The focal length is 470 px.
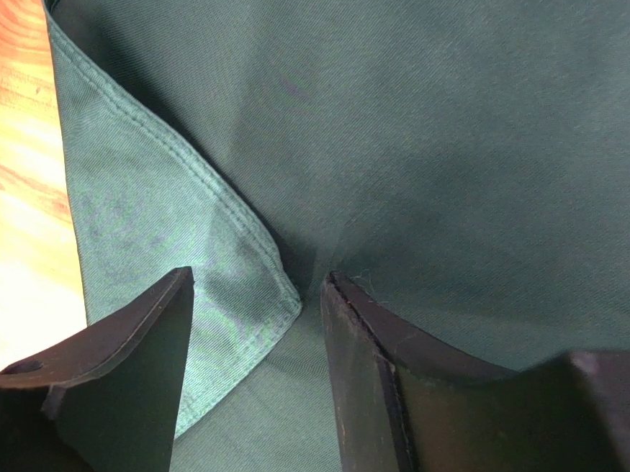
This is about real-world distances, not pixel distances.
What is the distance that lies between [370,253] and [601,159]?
6.4cm

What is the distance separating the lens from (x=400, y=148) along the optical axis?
13.8 centimetres

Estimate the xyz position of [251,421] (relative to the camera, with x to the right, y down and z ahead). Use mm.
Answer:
(-25, 72, 181)

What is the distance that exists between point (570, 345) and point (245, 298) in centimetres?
10.0

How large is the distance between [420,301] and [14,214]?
18.6 centimetres

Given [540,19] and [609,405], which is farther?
[540,19]

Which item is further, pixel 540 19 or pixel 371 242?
pixel 371 242

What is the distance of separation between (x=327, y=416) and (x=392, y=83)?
0.374ft

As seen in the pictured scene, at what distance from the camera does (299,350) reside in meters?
0.17

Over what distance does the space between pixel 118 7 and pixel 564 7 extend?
14.1 cm

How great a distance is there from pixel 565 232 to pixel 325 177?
0.219ft

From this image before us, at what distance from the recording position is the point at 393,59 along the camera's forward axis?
0.13 m

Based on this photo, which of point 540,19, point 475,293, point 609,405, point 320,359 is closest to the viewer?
point 609,405

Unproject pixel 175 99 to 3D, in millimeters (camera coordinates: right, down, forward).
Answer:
(-50, -49, 160)

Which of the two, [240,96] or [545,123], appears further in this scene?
[240,96]

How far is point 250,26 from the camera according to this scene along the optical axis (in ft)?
0.48

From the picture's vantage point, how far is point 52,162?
188 millimetres

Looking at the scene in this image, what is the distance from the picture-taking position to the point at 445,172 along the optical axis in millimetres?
136

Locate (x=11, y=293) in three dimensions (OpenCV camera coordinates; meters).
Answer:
(-0.154, 0.029, 0.218)

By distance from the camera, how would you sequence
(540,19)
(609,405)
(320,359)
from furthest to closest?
(320,359) → (540,19) → (609,405)

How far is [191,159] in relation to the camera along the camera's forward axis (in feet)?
0.53

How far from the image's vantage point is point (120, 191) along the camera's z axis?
17.5 centimetres

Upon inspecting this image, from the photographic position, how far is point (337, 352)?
12.0 cm
